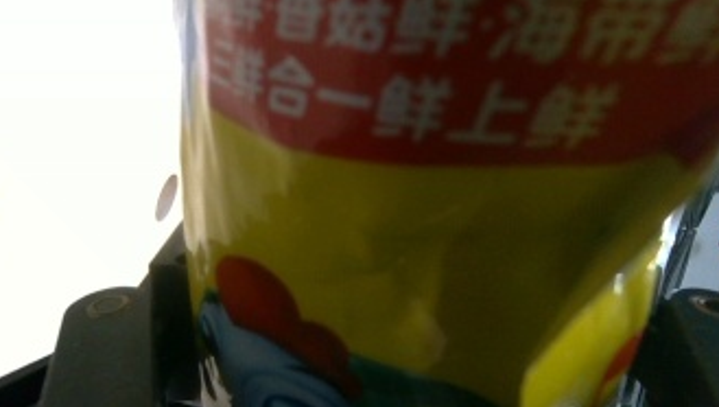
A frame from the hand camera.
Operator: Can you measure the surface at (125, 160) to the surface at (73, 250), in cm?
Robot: 7.5 centimetres
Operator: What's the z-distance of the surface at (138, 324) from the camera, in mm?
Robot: 69 millimetres
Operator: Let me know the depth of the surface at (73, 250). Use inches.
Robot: 11.7 inches
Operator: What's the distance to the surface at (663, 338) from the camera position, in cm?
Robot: 7.2 centimetres
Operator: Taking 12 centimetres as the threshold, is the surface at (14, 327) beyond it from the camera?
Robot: yes
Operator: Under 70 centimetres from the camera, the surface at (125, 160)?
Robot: yes
